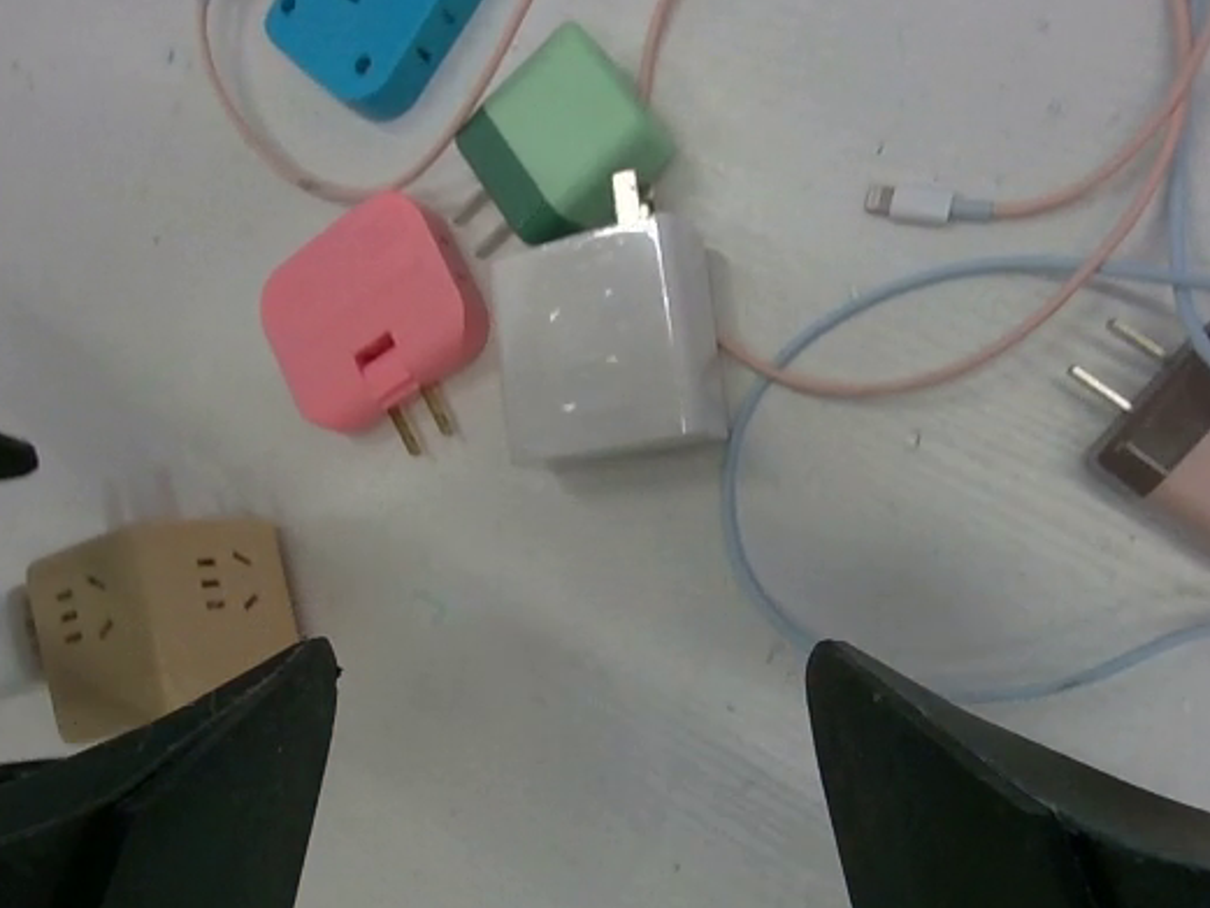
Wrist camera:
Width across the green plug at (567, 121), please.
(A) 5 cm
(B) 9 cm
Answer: A
